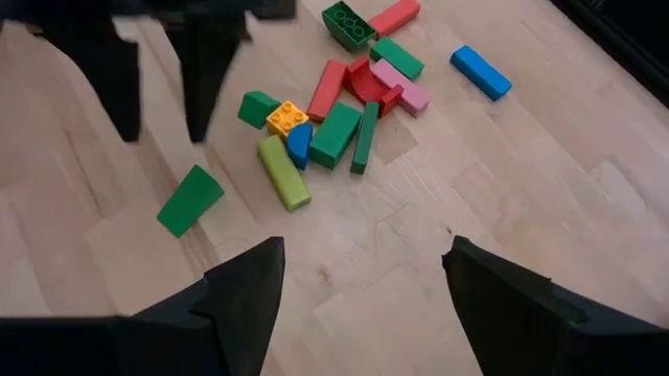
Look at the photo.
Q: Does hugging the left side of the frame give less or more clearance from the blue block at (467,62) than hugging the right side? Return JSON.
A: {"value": "more"}
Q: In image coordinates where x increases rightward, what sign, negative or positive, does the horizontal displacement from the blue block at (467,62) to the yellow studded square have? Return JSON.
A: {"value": "negative"}
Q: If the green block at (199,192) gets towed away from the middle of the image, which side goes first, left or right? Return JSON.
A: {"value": "left"}
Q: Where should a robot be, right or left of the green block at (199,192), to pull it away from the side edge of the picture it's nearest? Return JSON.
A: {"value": "right"}
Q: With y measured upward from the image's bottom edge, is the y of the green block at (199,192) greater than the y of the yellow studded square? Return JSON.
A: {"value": "no"}
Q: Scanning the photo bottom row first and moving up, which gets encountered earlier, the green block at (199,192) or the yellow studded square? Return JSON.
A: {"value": "the green block"}
